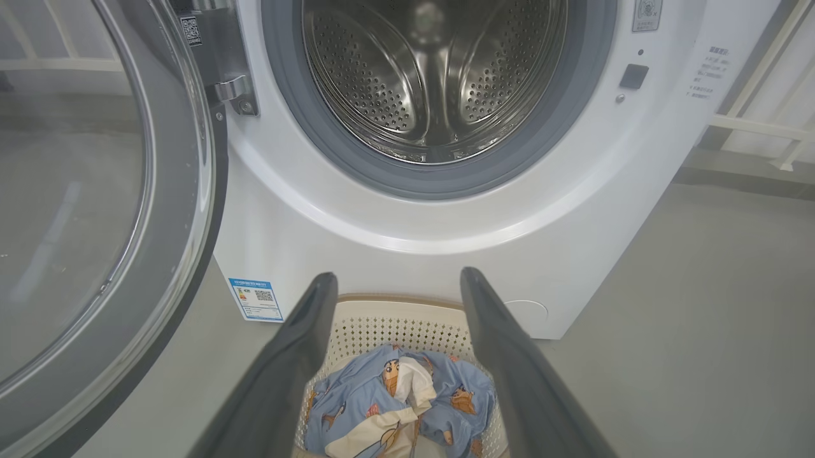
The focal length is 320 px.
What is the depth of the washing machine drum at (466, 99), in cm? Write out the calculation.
Physical size ~ 30.6 cm
Edges: (285, 99), (588, 99)
Apparent size = 588 - 285 = 303 px
Depth = focal length * physical size / apparent size = 320 * 30.6 / 303 = 32.3 cm
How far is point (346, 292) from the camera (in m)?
0.48
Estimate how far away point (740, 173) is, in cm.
115.3
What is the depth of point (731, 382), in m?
0.53
